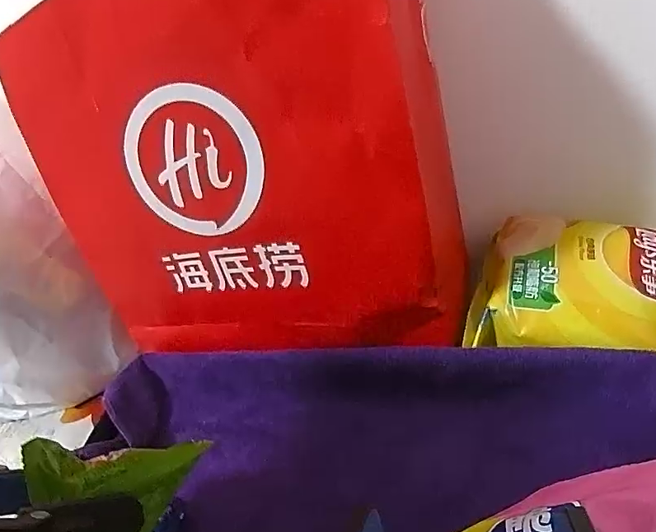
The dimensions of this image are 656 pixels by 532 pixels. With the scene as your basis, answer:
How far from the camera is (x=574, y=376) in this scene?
0.220 meters

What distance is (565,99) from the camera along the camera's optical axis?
272mm

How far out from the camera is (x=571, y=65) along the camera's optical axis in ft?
0.853

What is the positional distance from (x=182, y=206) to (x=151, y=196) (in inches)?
0.81

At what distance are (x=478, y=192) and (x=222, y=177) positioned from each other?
0.169m

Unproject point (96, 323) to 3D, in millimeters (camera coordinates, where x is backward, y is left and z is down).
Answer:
(-354, 177, 32)

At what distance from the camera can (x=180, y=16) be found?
19.5cm

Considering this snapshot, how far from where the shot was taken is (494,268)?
11.20 inches

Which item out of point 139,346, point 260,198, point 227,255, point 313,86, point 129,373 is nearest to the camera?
point 313,86

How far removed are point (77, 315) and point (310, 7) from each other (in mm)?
271

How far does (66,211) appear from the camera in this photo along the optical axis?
0.941ft

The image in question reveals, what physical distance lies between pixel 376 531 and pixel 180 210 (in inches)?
8.11

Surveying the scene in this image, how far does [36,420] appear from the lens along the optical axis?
1.217 ft

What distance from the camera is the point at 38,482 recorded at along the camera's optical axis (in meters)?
0.164

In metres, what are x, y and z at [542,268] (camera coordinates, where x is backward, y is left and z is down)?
(-0.265, -0.118, -0.001)

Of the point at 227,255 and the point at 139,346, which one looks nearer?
the point at 227,255

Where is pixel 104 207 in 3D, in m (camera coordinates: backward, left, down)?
(-0.277, 0.132, -0.040)

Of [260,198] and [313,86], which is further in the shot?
[260,198]

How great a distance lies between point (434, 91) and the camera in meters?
0.260

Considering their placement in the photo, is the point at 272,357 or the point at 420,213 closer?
the point at 420,213

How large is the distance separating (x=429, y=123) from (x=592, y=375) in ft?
0.481

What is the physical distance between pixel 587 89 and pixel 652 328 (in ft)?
0.485

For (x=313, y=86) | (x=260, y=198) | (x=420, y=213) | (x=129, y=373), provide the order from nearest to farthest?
(x=313, y=86) < (x=420, y=213) < (x=260, y=198) < (x=129, y=373)
